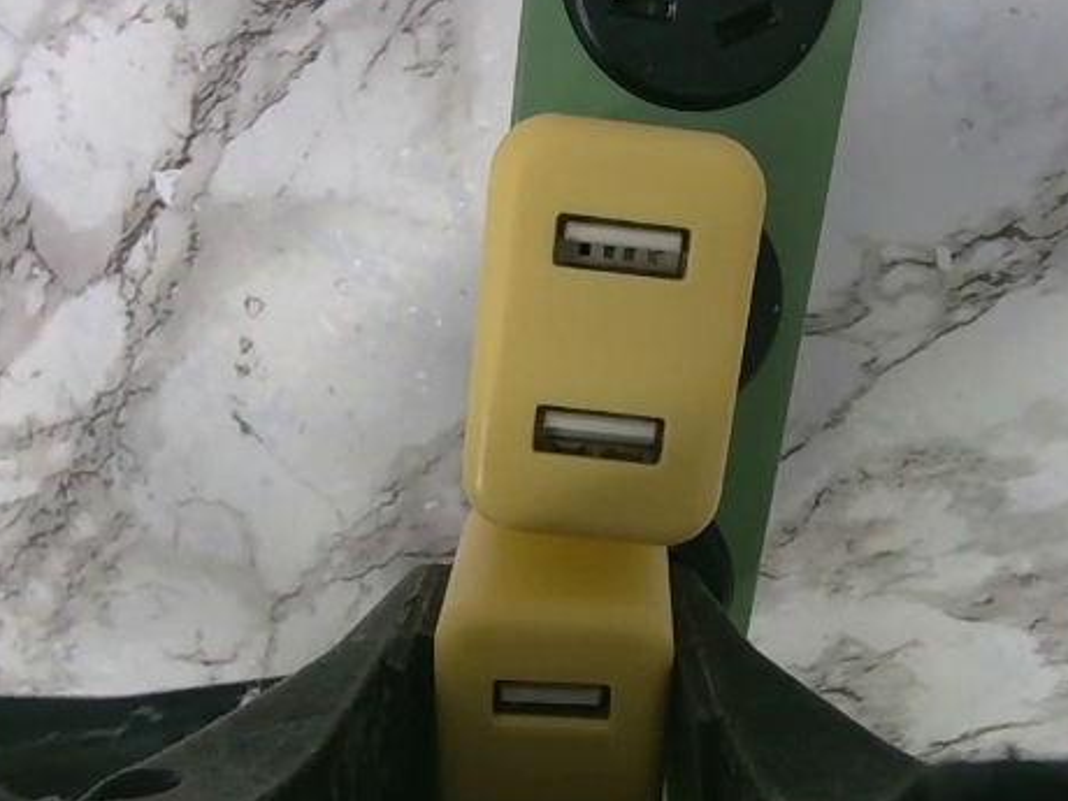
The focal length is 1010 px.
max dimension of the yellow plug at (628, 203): 4.7 centimetres
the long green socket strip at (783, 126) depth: 13.2 centimetres
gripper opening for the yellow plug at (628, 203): 3.0 centimetres
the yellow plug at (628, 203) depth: 11.1 centimetres
